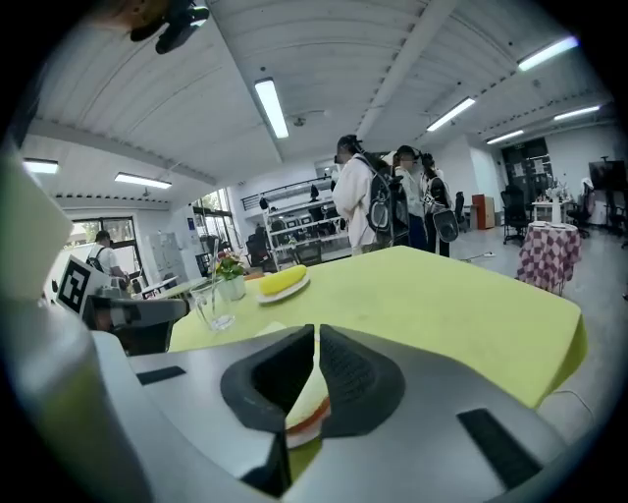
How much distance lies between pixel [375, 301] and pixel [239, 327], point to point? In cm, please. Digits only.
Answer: 30.1
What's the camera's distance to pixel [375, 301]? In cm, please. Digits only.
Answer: 28.7
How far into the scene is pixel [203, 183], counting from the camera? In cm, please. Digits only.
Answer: 304.1
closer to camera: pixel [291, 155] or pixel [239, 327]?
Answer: pixel [239, 327]
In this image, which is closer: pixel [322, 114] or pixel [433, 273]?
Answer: pixel [433, 273]
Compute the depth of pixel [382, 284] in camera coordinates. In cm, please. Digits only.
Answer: 34.4
